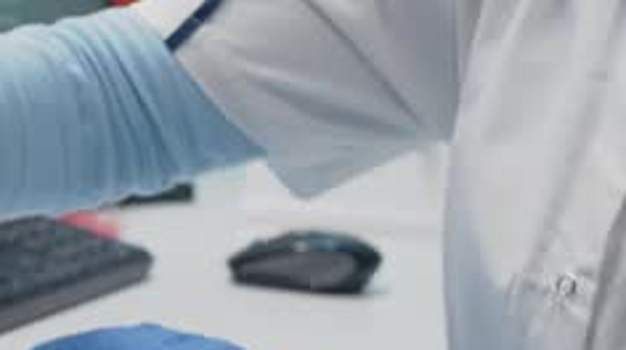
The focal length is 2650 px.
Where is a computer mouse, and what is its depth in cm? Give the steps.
Location: (309, 263)
Opposite edges: (232, 263), (380, 261)
Size in pixels = √((380 - 232)² + (263 - 261)²) = 148 px
Actual size ≈ 10.3 cm
Depth = focal length × actual size / size in pixels = 2650 × 10.3 / 148 = 184.4 cm
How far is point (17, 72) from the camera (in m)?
1.590
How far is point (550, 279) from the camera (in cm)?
146.3
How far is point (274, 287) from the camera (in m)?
1.847
